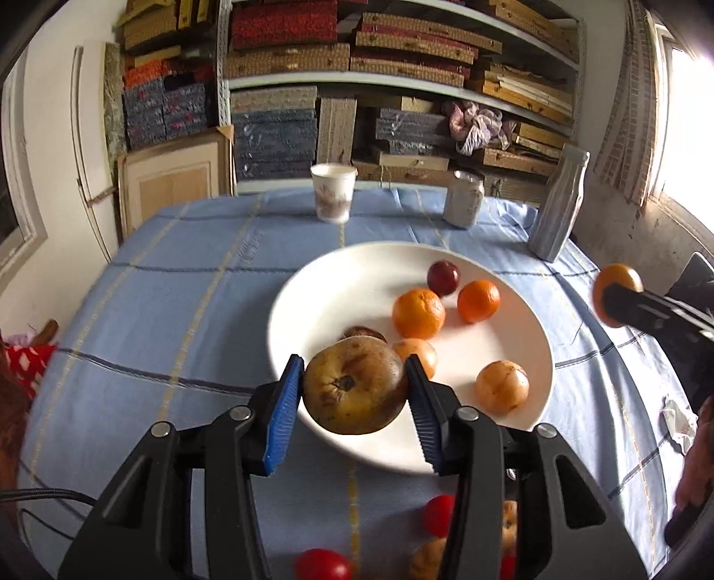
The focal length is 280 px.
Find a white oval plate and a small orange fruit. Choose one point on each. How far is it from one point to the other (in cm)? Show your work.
White oval plate: at (353, 284), depth: about 29.4 cm
Small orange fruit: at (417, 311), depth: about 22.4 cm
Offset in the image plane: about 5.9 cm
Depth offset = 29.4 - 22.4 = 7.0 cm
Straight-line distance = sqrt(offset in the image plane^2 + depth offset^2) = sqrt(5.9^2 + 7.0^2) = 9.2 cm
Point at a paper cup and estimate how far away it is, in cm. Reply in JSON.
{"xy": [333, 180], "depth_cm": 38.2}
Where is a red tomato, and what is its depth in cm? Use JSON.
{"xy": [437, 512], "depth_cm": 12.0}
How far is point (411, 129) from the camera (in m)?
1.09
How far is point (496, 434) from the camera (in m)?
0.06
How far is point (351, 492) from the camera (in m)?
0.15
